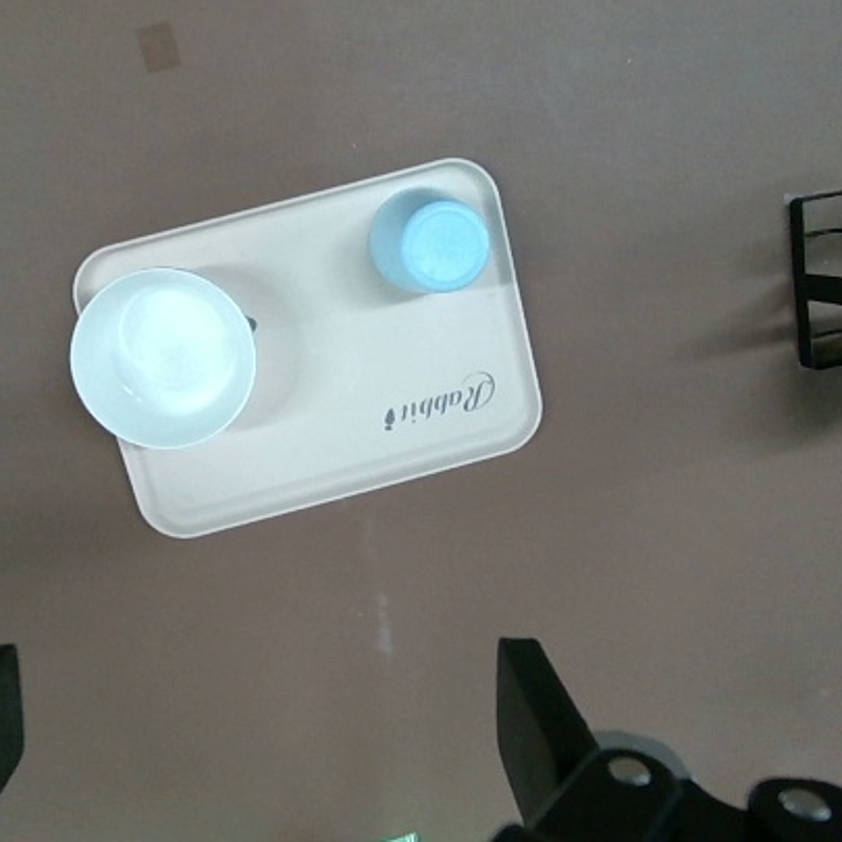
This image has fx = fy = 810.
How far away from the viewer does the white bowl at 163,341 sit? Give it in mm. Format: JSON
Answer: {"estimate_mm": 561}
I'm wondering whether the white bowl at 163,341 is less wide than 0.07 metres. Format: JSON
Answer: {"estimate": false}
